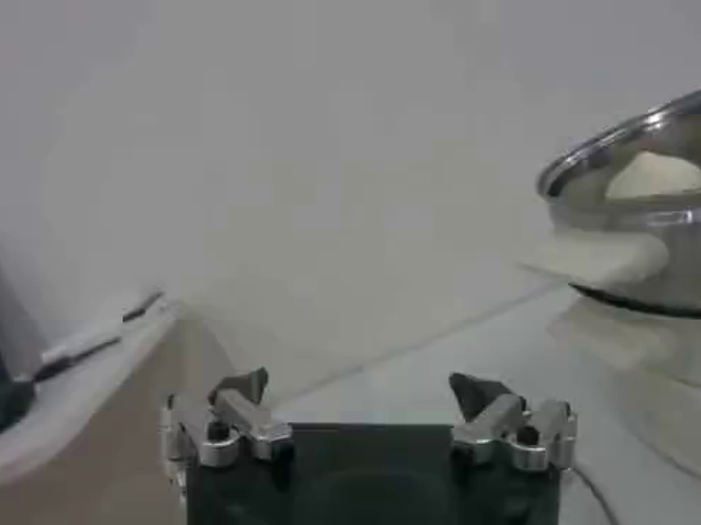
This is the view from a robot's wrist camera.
Quick sanity check: the steamer located at (683,214) more than 10cm out from the camera? (yes/no)
Answer: yes
How far would I have to move to get from the steamer located at (683,214) to pixel (29,50) in a straight line in cm? Tell me briefly.
Answer: About 70.3cm.
Give me the depth of pixel (29,50). (Unit: cm) Tell me briefly.
Answer: 57.4cm, roughly.
Camera-to-pixel (220,330) range in cm? Tell me briefly.
Answer: That's 68.0cm.
what is distance of pixel (137,314) to the camera
(Unit: cm) Tell me briefly.
Answer: Maybe 60.4cm.
